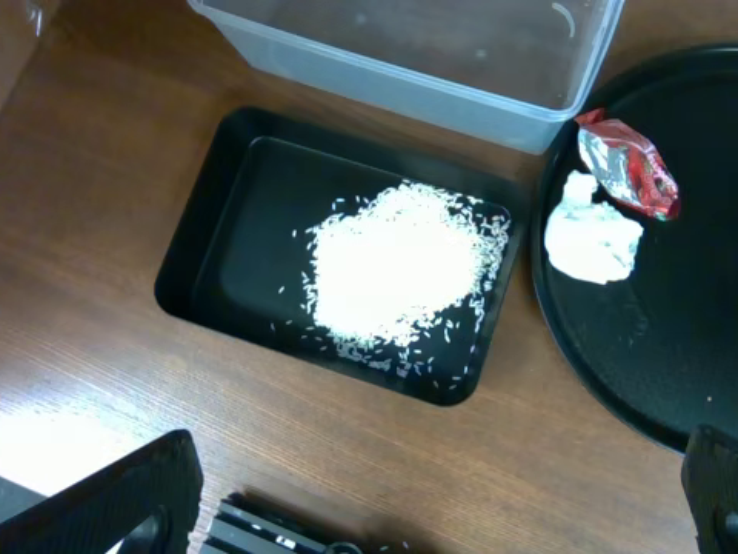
Prompt: Relative to my fingertips, how far to the side is the white napkin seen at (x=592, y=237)?
Response: Right: 11.9 cm

Prompt: Determine if the end effector, advanced 20 cm along its pointing direction, would still be short of the white napkin.
Response: Yes

Prompt: So how far away from us is the red wrapper in this picture?
Response: Approximately 40.8 cm

Prompt: Under 60 cm from my fingertips to the shallow black tray seen at (x=285, y=166)?
Response: Yes

